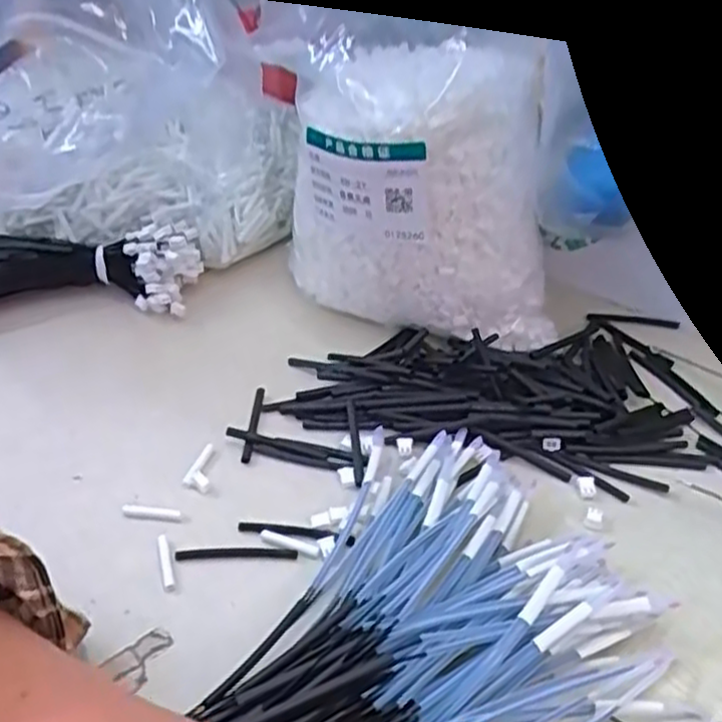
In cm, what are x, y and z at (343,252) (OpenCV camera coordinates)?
(-0.9, -5.7, 39.6)

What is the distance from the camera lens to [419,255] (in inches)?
14.85

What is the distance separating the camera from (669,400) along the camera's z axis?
0.391 metres

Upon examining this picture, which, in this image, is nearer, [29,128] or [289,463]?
[289,463]

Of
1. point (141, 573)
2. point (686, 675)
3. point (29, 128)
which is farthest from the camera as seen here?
point (29, 128)

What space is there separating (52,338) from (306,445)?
18.3 cm

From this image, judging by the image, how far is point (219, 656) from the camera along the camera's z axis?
262 mm

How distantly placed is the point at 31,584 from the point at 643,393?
287 mm

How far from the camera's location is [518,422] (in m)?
0.353

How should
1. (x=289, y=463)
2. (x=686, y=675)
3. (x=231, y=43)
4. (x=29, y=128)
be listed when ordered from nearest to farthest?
(x=686, y=675) → (x=289, y=463) → (x=231, y=43) → (x=29, y=128)

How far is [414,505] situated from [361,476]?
0.113 ft

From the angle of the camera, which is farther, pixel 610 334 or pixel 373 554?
pixel 610 334

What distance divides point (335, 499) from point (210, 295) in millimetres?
186

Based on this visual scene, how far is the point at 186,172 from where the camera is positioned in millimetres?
491

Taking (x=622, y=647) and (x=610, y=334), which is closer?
(x=622, y=647)

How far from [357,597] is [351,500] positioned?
0.063 m

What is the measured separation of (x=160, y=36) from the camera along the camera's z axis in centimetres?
33.3

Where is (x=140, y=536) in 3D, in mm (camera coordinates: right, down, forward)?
(-91, 73, 314)

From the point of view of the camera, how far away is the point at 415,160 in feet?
1.149

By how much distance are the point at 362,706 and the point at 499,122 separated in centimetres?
25.7

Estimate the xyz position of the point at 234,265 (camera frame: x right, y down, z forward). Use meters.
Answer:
(-0.081, -0.061, 0.482)

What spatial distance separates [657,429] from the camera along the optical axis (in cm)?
35.7

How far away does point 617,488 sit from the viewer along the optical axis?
1.093 feet
